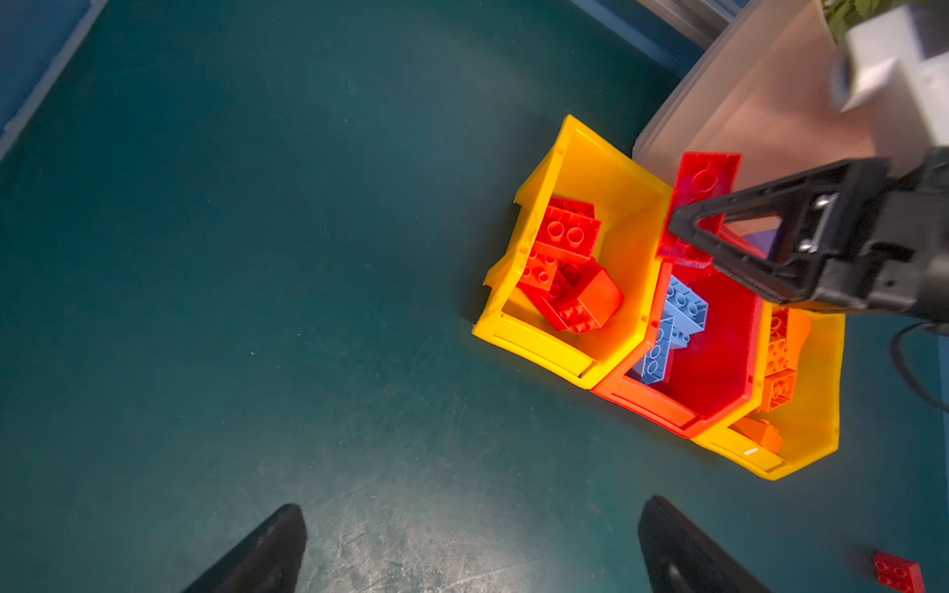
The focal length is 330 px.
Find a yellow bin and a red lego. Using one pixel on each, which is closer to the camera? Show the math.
Yellow bin: at (584, 171), depth ≈ 29.5 cm
Red lego: at (707, 169), depth ≈ 21.3 cm
Compare the depths: 21.3 < 29.5
Closer: red lego
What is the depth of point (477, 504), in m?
0.281
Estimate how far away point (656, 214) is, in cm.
29.1
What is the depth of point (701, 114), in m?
0.282
